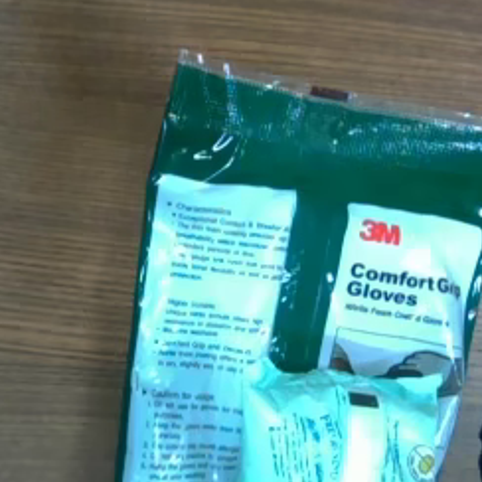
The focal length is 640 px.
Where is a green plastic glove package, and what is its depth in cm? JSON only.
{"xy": [324, 188], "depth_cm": 23.5}
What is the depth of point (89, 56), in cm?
24.7
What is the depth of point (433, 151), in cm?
24.2
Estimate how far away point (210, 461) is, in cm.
22.7
